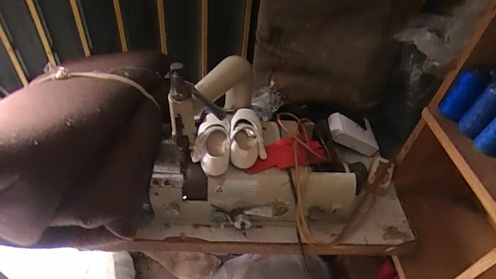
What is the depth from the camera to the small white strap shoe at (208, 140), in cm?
69.6
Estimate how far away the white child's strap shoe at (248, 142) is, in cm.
72.2
